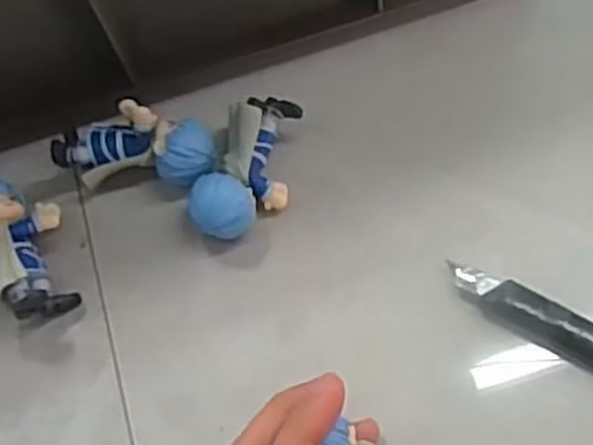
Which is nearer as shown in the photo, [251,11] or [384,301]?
[384,301]

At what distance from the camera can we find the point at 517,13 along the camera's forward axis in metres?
0.406

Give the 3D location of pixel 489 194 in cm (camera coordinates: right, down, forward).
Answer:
(8.3, -1.2, 37.1)

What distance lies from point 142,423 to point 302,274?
0.086 m

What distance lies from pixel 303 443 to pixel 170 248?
0.426ft

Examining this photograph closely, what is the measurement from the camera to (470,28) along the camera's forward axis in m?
0.405

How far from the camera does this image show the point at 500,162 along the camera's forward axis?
0.377 metres

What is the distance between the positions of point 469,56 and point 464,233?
0.294 ft

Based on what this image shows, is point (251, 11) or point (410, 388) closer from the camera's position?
point (410, 388)

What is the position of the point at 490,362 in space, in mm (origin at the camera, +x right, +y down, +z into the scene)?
(76, 55, 338)

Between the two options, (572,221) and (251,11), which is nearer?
(572,221)

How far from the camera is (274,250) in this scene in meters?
0.371

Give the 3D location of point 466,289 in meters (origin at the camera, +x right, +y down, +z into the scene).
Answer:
(0.070, 0.027, 0.351)

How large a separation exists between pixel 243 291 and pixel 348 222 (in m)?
0.053

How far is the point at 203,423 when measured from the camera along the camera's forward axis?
1.136 ft

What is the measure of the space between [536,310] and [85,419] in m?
0.182

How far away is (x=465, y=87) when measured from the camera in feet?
1.291

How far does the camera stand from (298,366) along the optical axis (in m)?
0.350

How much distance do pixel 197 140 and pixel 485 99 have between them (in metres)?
0.130

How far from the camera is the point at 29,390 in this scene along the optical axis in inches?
13.96

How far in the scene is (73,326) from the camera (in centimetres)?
36.5
